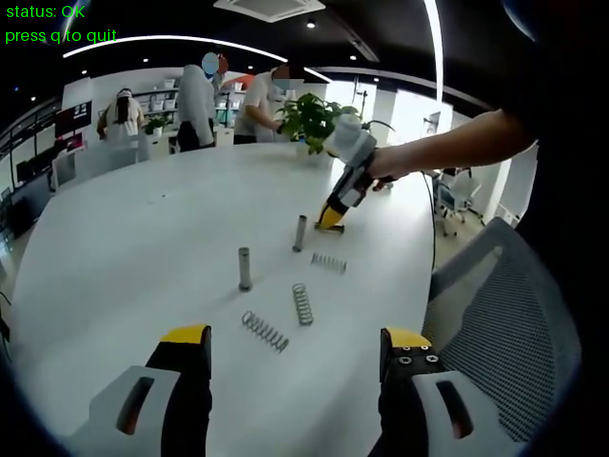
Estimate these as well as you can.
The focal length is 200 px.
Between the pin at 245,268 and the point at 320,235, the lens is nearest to the pin at 245,268.
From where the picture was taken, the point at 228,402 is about 11.9 centimeters away.
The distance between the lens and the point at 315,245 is 33.5 centimeters.
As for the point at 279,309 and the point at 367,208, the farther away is the point at 367,208.
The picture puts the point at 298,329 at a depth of 19.8 centimeters.
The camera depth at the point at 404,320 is 21.8 centimeters.
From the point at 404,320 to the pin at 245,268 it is 20.9 centimeters.
